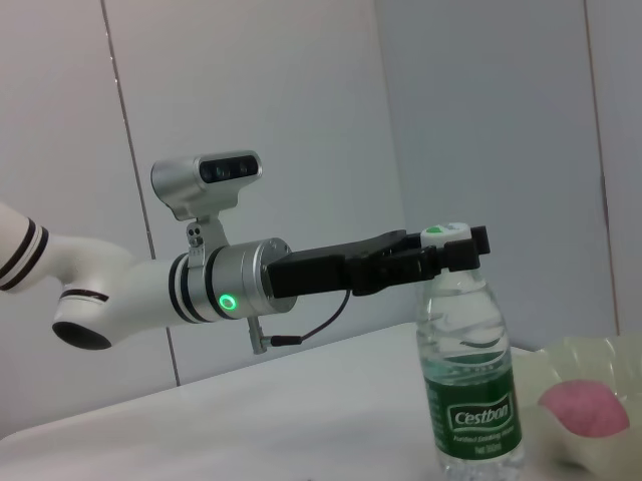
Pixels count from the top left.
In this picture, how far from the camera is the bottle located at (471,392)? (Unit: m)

The depth is 0.397 meters.

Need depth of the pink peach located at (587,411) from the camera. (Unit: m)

About 0.446 meters from the camera.

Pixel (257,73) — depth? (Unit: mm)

859 millimeters or so.

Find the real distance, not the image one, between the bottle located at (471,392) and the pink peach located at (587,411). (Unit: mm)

My estimate is 110 millimeters.

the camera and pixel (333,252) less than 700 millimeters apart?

yes

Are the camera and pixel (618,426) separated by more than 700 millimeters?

no

